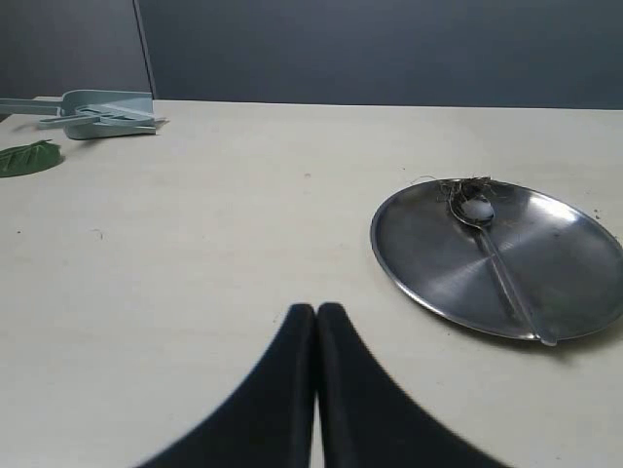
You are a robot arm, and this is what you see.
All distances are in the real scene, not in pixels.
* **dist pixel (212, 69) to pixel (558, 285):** 0.75 m.
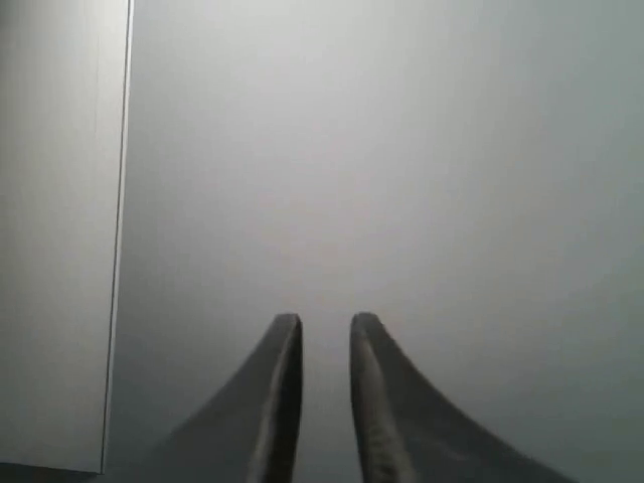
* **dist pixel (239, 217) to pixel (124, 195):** 0.22 m.
